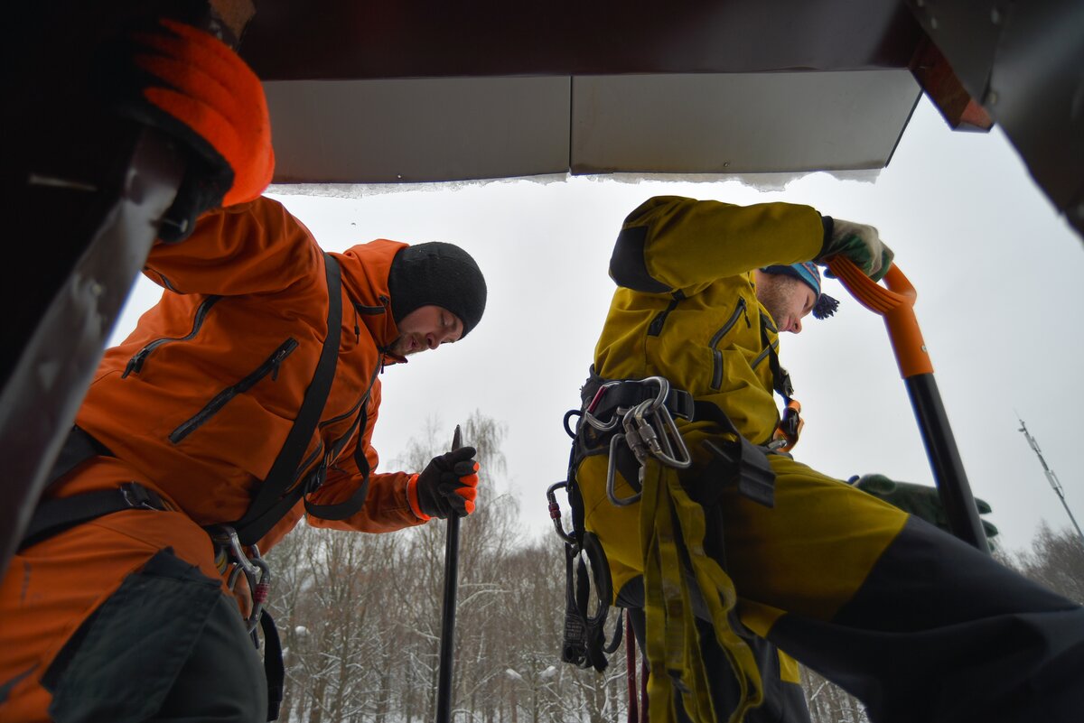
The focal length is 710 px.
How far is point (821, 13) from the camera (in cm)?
77.5
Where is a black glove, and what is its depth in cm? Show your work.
Position in the image: (916, 500)
Opposite edges: (851, 477), (996, 527)
Apparent span = sqrt((996 - 851)^2 + (527 - 477)^2) = 153 px
Physical span ≈ 25.1 cm
Distance = focal length * physical span / apparent span = 710 * 25.1 / 153 = 116.5 cm
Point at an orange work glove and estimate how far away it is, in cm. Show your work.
Position in the image: (200, 115)
Opposite edges: (156, 22), (238, 201)
Apparent span = sqrt((238 - 156)^2 + (201 - 22)^2) = 197 px
Physical span ≈ 15.8 cm
Distance = focal length * physical span / apparent span = 710 * 15.8 / 197 = 56.9 cm
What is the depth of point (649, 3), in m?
0.760
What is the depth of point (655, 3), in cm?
76.1
